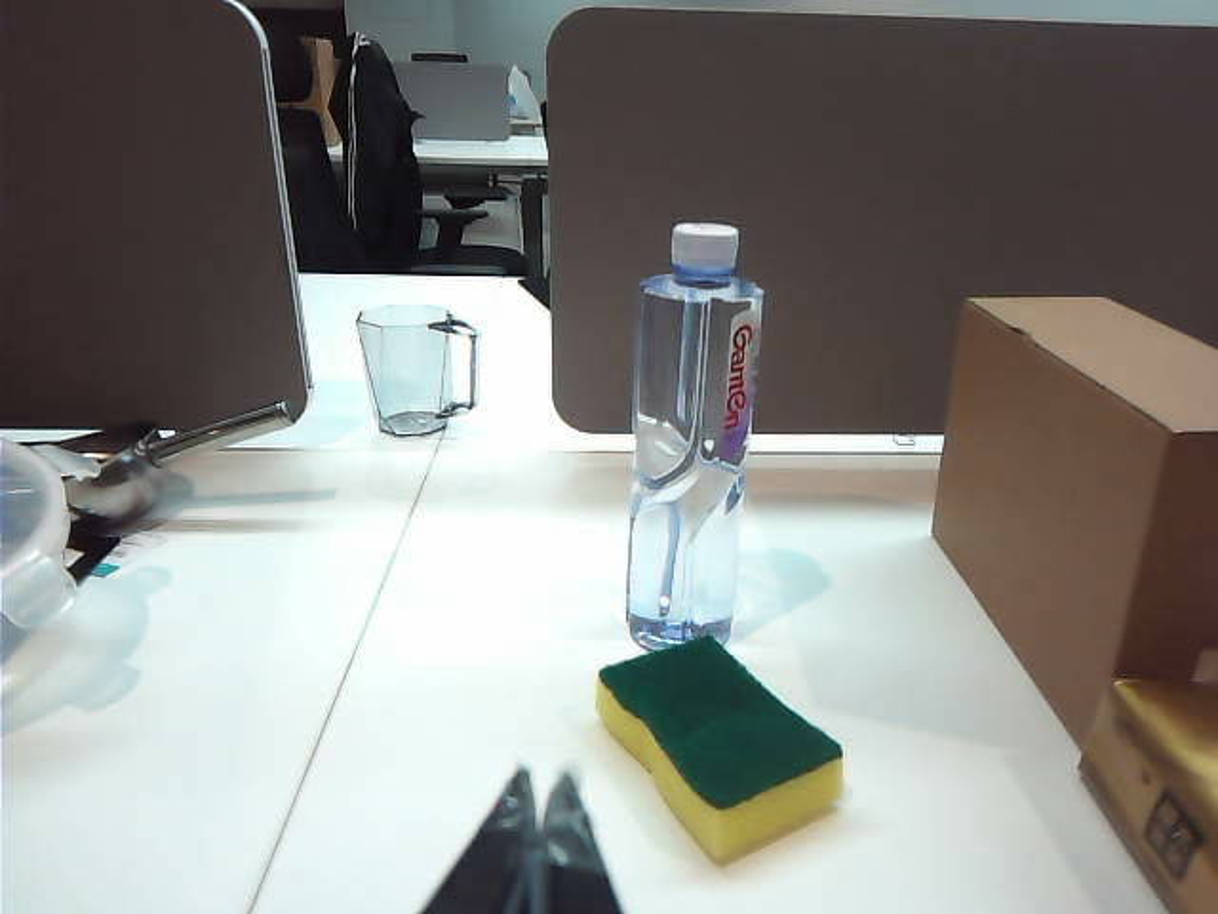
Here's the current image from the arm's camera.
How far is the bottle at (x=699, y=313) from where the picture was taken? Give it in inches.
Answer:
16.0 in
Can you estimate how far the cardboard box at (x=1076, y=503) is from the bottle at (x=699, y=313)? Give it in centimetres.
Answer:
20.6 cm
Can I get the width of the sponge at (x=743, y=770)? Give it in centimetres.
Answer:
6.9 cm
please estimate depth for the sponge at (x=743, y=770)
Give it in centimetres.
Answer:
36.6 cm
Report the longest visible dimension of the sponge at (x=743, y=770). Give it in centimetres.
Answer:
10.4 cm
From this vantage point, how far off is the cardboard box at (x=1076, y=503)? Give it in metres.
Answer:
0.423 m
